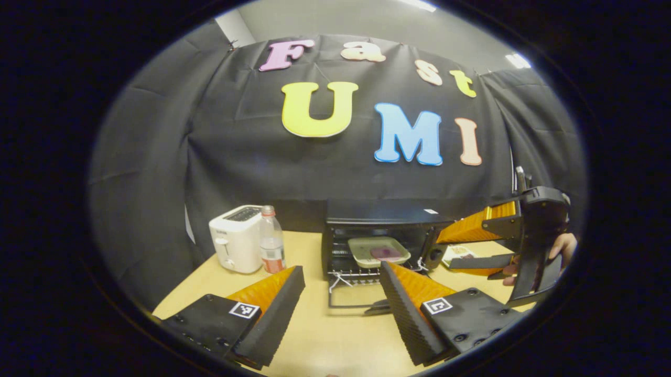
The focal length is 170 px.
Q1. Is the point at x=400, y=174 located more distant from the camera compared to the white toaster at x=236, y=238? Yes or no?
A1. Yes

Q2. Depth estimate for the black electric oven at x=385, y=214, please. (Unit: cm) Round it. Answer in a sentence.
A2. The camera is separated from the black electric oven at x=385, y=214 by 42 cm.

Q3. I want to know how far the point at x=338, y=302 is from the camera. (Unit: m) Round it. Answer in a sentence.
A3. Along the camera's viewing axis, the point at x=338, y=302 is 0.32 m out.

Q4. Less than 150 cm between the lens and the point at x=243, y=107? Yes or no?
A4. Yes

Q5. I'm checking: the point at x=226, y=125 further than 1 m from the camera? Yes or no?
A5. No

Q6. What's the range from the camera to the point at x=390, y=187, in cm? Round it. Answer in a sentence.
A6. The range from the camera to the point at x=390, y=187 is 73 cm.

